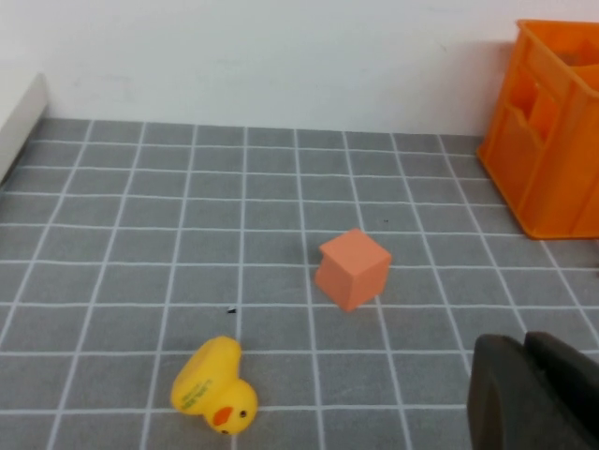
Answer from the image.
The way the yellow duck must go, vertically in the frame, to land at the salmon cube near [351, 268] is up.
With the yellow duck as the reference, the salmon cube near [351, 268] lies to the right in the picture.
